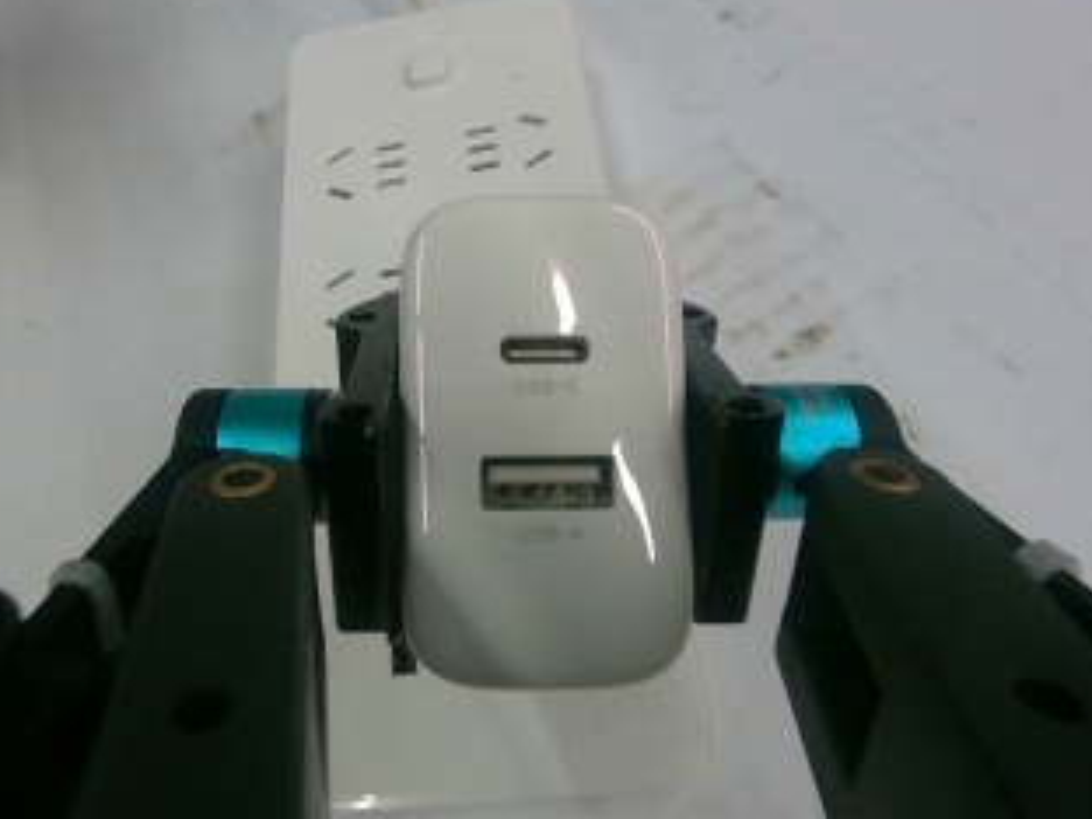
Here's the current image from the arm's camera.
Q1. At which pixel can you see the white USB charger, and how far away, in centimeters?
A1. x=540, y=453, 9.1 cm

